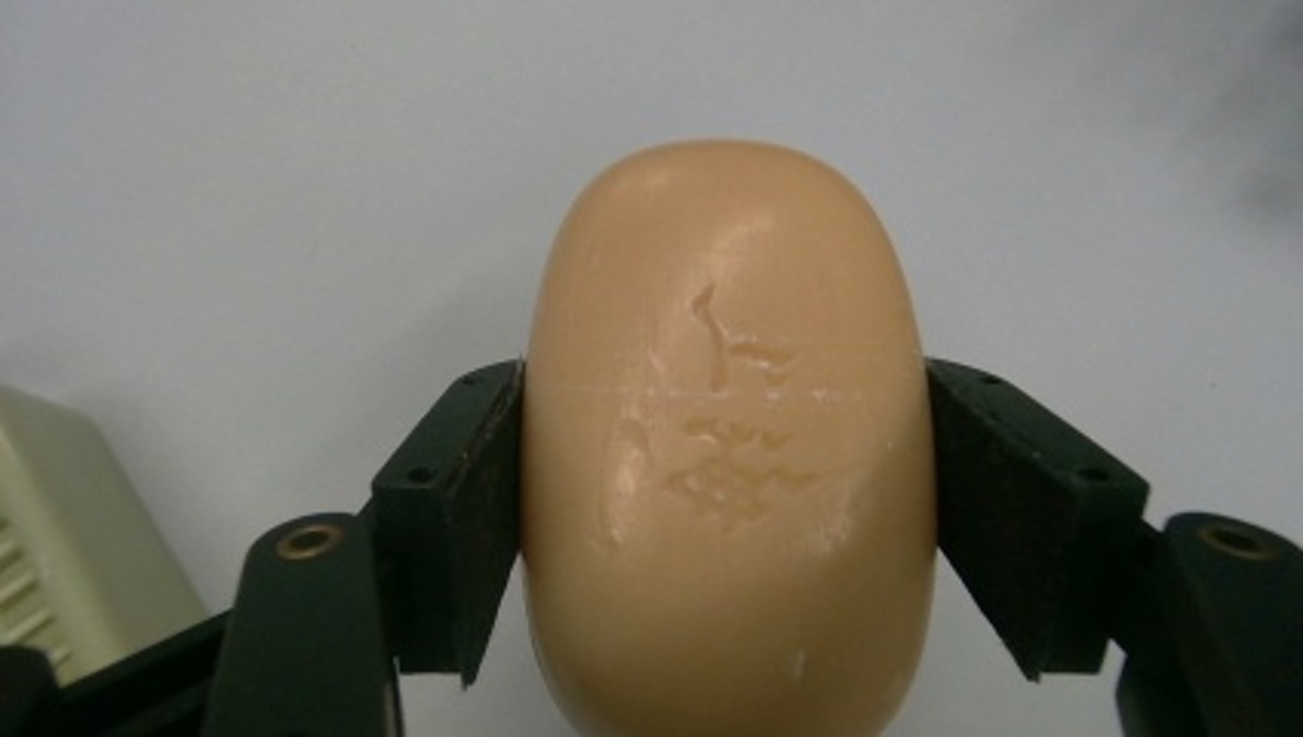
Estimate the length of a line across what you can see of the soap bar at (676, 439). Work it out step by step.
Physical size ≈ 4.9 cm
Edge pixels: (523, 439), (929, 439)
Size in pixels = 929 − 523 = 406 px
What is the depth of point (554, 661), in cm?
7.5
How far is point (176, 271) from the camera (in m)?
0.193
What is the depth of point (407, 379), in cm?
17.6
